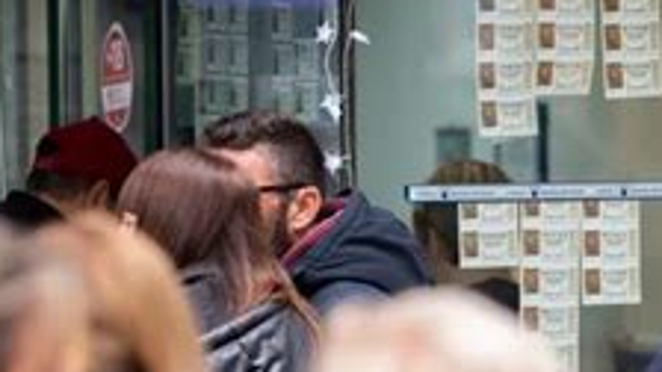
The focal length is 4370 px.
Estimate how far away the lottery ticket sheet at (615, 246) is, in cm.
1092.2
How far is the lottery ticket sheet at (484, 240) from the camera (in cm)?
1081.1
